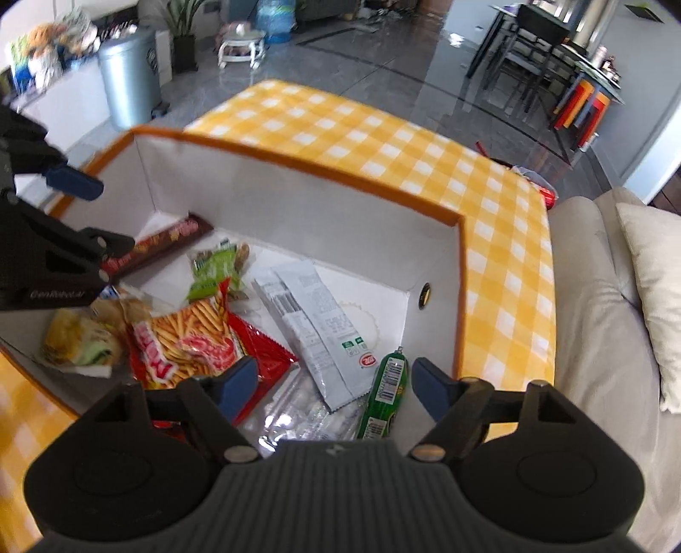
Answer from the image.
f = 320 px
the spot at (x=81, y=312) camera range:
0.178m
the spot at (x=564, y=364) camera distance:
0.423m
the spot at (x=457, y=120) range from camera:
1.504m
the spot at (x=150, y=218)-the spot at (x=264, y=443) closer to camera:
The spot at (x=264, y=443)
